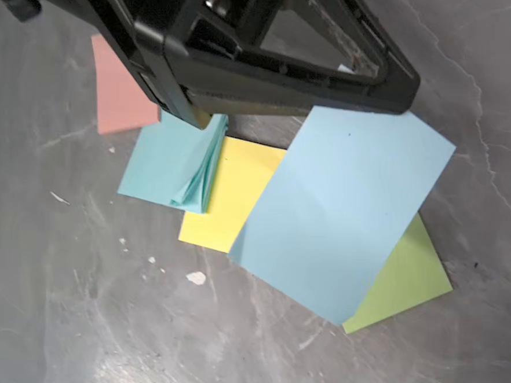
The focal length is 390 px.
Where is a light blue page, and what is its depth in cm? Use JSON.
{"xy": [360, 170], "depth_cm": 13.9}
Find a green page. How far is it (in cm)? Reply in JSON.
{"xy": [413, 281], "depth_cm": 26.0}
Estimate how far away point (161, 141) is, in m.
0.29
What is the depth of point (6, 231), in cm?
29.6
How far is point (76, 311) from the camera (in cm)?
27.7
